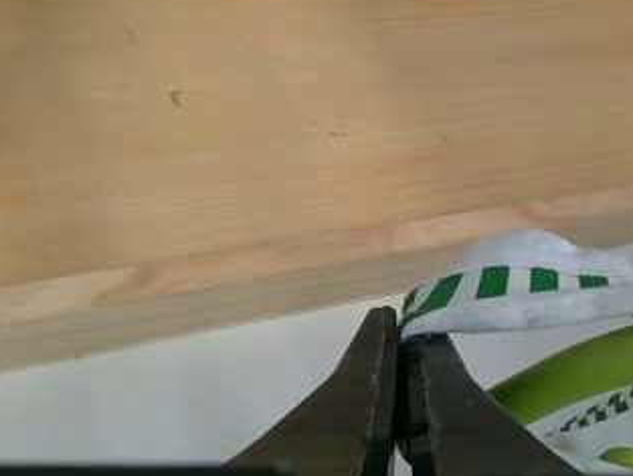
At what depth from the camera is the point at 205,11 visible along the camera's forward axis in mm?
486

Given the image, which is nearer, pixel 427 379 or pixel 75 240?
pixel 427 379

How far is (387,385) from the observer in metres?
0.107

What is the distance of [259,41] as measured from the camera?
0.486 meters

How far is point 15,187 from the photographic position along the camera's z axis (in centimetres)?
40.0

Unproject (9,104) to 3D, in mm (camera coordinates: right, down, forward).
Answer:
(-155, -68, 421)

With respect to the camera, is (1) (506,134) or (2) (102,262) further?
(1) (506,134)

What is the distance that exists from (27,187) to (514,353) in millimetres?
264

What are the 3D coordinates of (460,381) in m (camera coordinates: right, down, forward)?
(0.020, 0.020, 0.106)

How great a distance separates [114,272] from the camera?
1.113 feet

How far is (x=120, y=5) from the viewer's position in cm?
47.1

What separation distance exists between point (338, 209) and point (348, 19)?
5.79 inches

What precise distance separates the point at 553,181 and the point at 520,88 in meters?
0.076

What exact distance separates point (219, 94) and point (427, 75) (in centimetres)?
13.9

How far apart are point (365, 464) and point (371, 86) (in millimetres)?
429

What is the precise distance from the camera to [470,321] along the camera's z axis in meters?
0.133

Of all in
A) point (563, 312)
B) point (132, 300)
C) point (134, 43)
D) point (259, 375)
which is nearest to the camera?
point (563, 312)

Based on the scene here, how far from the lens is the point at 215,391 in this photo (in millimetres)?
377

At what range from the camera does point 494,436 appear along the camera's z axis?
8.6 cm

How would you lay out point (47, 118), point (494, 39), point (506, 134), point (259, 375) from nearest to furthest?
point (259, 375), point (47, 118), point (506, 134), point (494, 39)

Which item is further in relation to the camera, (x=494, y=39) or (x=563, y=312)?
(x=494, y=39)

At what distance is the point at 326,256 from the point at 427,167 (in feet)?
0.428

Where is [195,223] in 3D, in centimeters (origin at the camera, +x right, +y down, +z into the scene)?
(-6.1, -0.7, 41.3)
